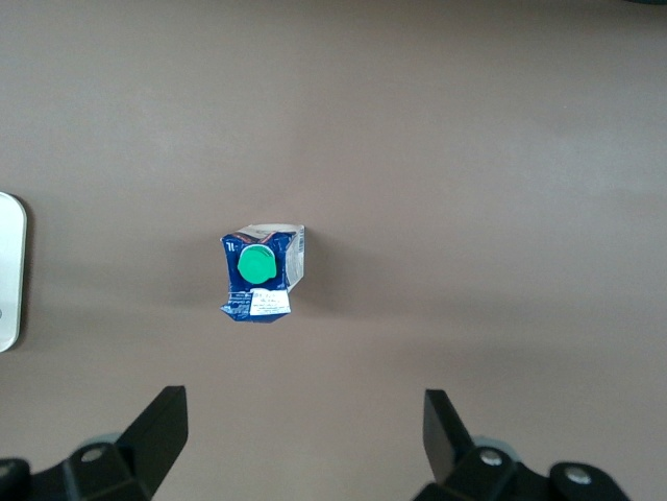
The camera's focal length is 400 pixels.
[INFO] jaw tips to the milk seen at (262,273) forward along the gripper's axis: 18.5 cm
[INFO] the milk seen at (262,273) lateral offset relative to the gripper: 5.1 cm to the left
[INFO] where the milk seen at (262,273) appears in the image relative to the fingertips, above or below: above
